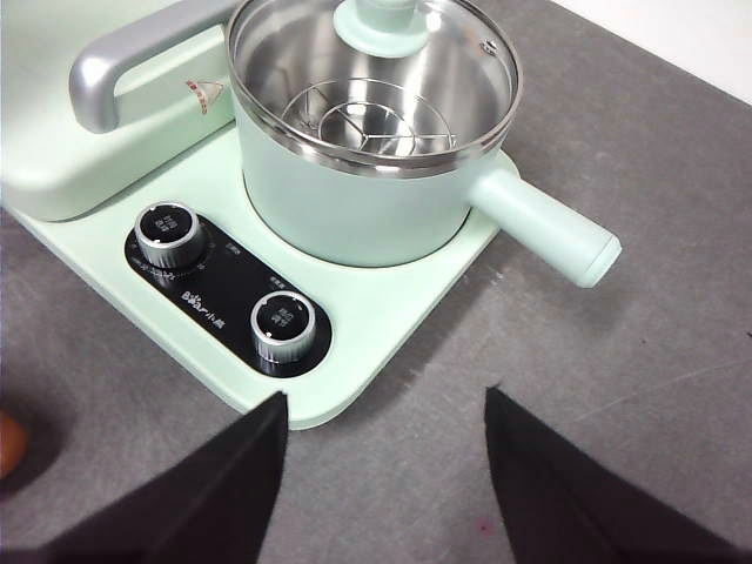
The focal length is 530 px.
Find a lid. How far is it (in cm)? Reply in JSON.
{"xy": [376, 88], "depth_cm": 34.6}
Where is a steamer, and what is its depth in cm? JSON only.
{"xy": [366, 200], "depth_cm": 26.5}
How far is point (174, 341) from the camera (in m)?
0.278
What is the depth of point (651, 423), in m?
0.353
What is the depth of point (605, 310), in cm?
39.7
